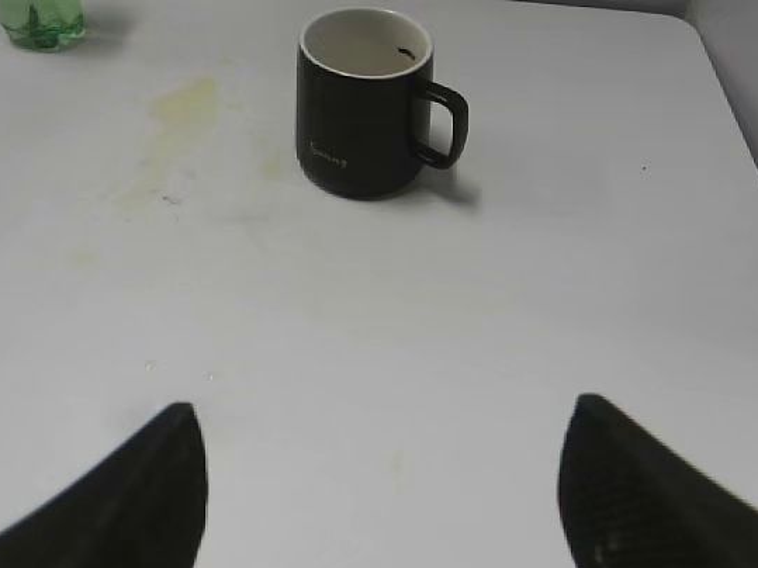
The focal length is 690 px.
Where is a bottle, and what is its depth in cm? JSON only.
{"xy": [37, 24], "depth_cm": 51.3}
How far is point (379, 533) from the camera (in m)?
0.32
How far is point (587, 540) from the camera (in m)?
0.11
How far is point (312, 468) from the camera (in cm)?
33.5
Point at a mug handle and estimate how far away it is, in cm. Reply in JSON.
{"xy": [435, 92], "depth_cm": 40.2}
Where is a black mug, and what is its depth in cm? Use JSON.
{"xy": [369, 90], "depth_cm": 38.7}
